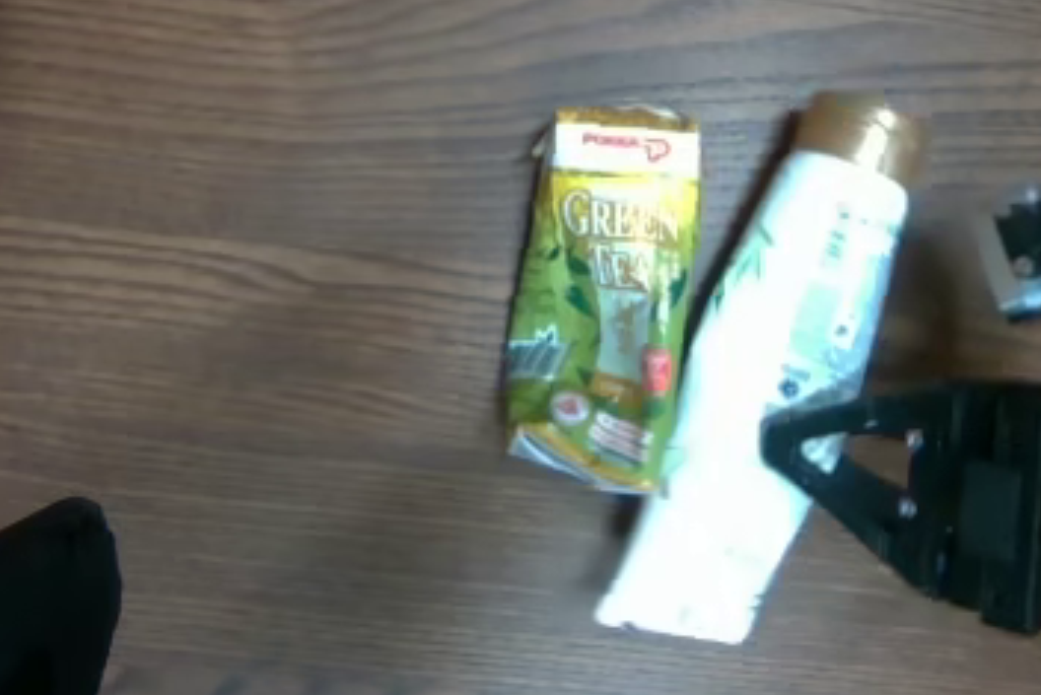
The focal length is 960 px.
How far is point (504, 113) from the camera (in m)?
0.386
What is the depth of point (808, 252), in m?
0.351
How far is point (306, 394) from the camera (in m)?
0.369
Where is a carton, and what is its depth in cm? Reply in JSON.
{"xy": [607, 300], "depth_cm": 33.9}
